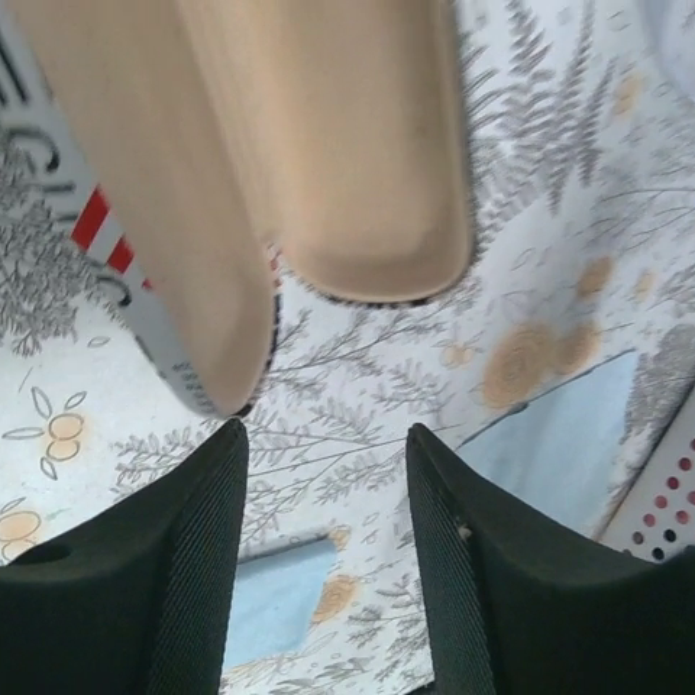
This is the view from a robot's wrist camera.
Which side of the fingers is the light blue cloth at pixel (545, 449) on, and how far over in inches? Roughly is fine. Spell it out. right by five inches
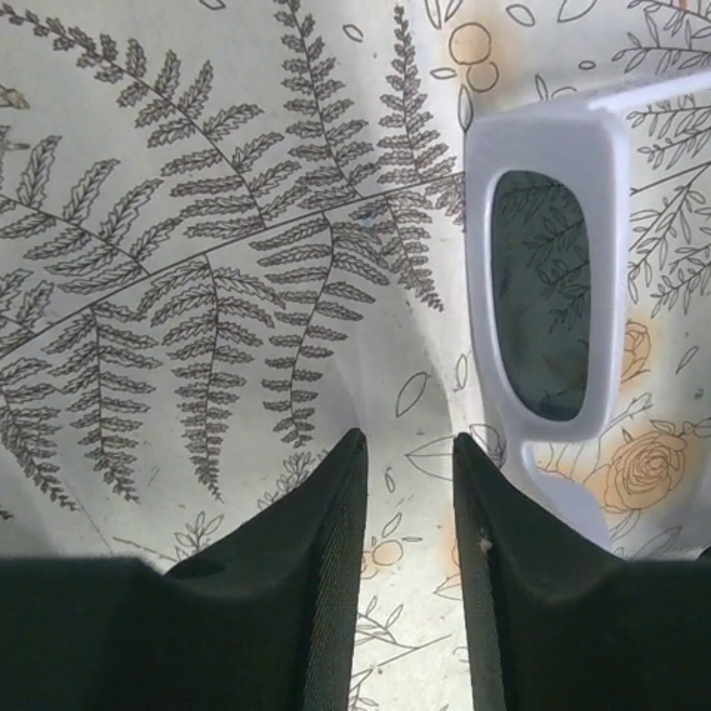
Which side of the fingers is the cloth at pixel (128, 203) on, and how far over in inches? Roughly is fine. Spell it out. left by two inches
